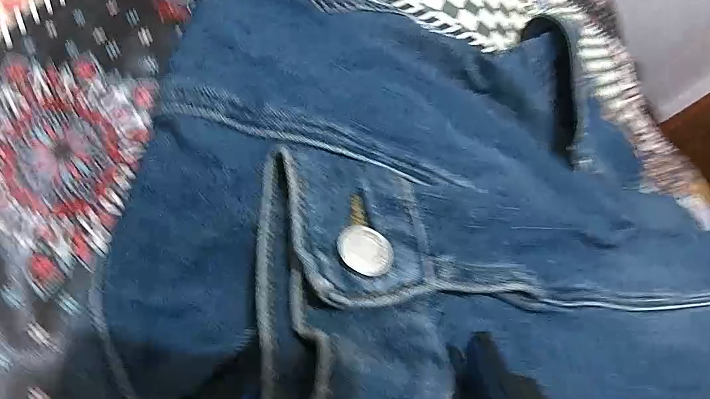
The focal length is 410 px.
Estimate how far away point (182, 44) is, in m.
0.140
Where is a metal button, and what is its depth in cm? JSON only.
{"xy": [365, 250], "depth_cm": 12.8}
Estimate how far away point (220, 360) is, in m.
0.109
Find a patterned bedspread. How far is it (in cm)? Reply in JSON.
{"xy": [52, 91], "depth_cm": 12.7}
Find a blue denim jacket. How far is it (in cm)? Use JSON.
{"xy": [310, 112], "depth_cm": 15.9}
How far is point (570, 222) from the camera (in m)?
0.224
